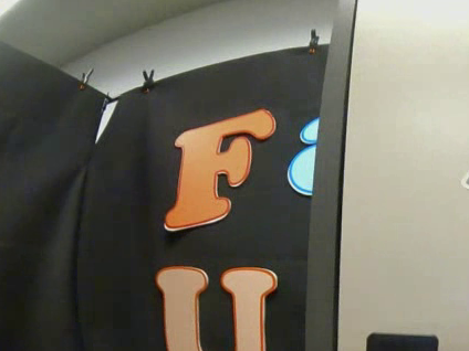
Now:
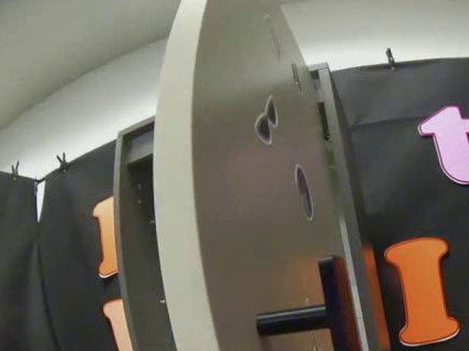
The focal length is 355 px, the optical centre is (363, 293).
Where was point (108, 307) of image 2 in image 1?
[166, 274]
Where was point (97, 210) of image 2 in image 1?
[183, 139]
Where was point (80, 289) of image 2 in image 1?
[129, 241]
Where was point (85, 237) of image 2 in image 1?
[155, 174]
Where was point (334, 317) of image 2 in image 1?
moved
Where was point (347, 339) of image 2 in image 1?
moved
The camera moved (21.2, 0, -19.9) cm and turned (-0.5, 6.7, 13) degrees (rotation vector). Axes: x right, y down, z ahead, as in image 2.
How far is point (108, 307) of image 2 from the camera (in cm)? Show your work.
In image 1: (166, 274)
Lens distortion: too large to triangulate
Depth by eye ~ 75.2 cm
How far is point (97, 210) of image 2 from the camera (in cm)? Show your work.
In image 1: (183, 139)
Lens distortion: too large to triangulate
Depth by eye ~ 77.5 cm
